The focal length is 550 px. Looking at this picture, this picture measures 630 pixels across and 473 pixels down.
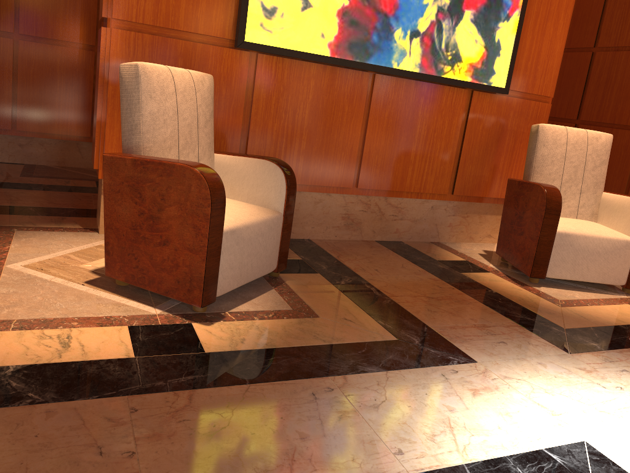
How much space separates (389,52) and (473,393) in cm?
225

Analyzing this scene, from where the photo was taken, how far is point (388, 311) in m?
2.54

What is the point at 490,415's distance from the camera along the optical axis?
177cm

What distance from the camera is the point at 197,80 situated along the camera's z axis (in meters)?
2.60

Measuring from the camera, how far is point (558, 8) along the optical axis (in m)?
3.95

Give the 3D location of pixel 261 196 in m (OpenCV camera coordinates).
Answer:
(-0.26, -0.09, 2.69)

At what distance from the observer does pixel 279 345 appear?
204 centimetres

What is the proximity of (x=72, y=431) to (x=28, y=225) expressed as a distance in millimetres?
2005

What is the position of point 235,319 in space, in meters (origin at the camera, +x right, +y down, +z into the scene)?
(-0.32, 0.43, 2.21)

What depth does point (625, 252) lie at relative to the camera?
3317 millimetres

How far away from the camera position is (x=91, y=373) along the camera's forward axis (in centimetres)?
168

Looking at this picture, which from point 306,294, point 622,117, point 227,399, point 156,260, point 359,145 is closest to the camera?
point 227,399

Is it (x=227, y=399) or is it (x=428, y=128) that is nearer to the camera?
(x=227, y=399)

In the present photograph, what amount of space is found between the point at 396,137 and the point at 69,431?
9.11ft

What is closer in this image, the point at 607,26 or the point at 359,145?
the point at 359,145

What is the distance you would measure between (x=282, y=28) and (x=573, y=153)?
207 centimetres

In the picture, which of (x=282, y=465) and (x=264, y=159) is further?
(x=264, y=159)

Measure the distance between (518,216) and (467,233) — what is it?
69 centimetres

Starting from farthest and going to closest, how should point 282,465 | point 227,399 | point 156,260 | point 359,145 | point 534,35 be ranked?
1. point 534,35
2. point 359,145
3. point 156,260
4. point 227,399
5. point 282,465

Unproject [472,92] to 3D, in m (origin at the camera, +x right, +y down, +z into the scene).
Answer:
(1.12, -0.87, 3.88)

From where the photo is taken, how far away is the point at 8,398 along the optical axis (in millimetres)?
1497

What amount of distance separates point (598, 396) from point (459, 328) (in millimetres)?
618

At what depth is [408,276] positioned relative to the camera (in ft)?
10.2
